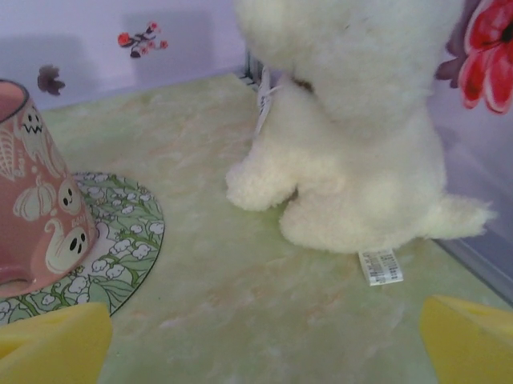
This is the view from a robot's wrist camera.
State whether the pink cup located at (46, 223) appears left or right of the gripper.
left
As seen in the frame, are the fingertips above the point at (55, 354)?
yes
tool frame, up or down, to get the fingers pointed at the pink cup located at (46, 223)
down
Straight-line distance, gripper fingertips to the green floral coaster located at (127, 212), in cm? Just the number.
21.3
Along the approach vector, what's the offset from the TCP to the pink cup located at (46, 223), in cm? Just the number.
9.6
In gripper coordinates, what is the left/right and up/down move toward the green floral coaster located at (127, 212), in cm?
left by 11.6; down by 5.7
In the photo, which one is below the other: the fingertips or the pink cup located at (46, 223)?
the fingertips
